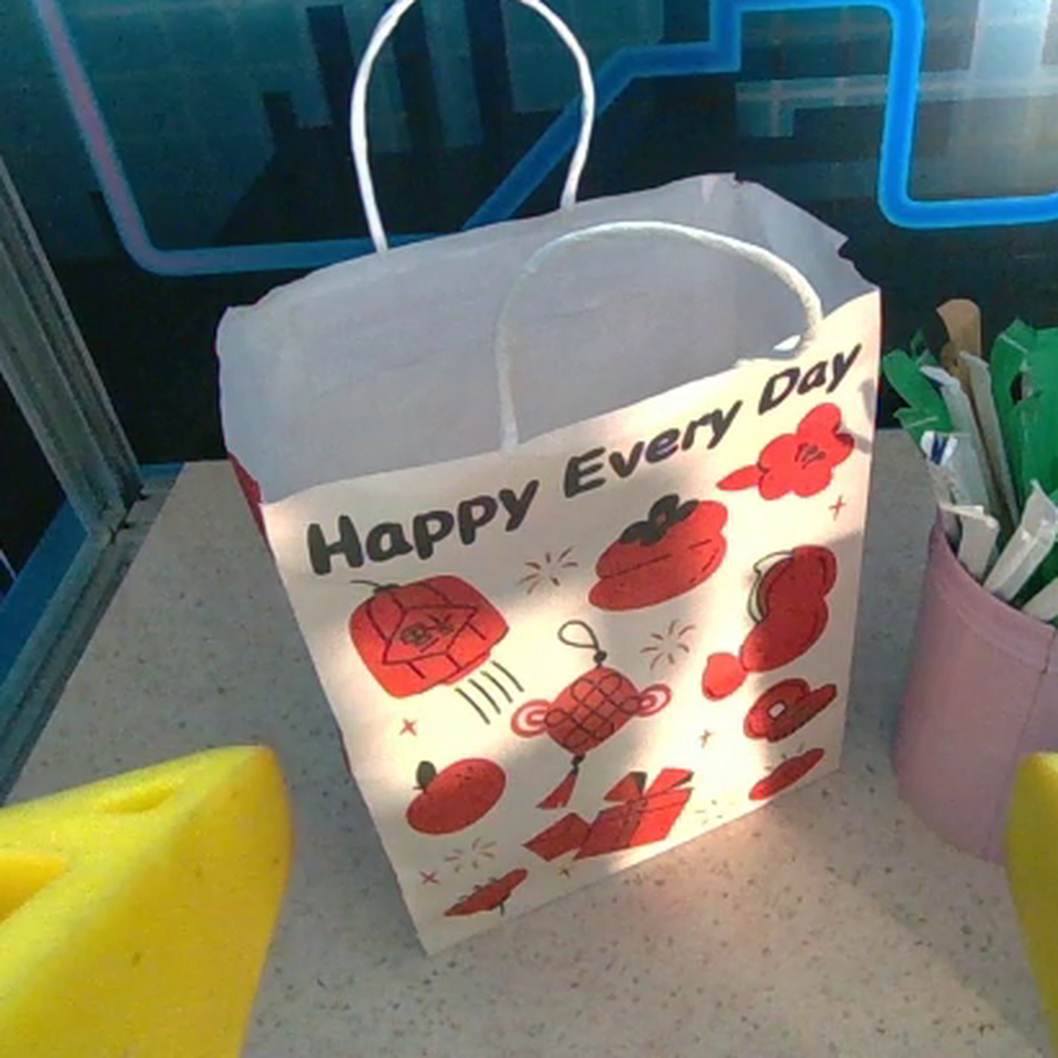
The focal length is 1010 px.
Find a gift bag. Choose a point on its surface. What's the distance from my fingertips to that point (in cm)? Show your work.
Where the fingertips would meet: at (643, 806), depth ~ 9.3 cm
Gift bag: at (579, 594), depth ~ 34.2 cm
Forward = object depth - fingertip depth = 34.2 - 9.3 = 24.9 cm
Right of the fingertips ~ -1.8 cm
Down from the fingertips ~ 1.9 cm
Straight-line distance = sqrt(forward**2 + right**2 + down**2) = sqrt(24.9**2 + (-1.8)**2 + 1.9**2) = 25.0 cm
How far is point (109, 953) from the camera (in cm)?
6.5
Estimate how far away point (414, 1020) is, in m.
0.407
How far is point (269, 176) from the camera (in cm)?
60.6
